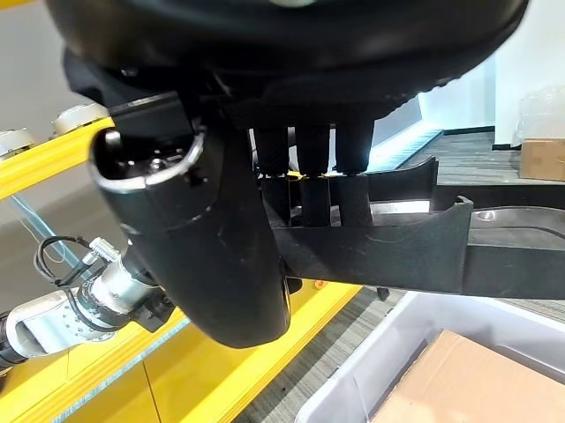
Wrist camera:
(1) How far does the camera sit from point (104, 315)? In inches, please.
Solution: 10 inches.
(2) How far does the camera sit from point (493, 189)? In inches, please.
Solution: 5 inches.
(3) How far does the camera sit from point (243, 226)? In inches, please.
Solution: 3 inches.
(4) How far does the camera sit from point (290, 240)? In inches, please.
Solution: 4 inches.
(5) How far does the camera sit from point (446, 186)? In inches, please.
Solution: 5 inches.
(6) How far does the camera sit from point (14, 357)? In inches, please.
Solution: 10 inches.
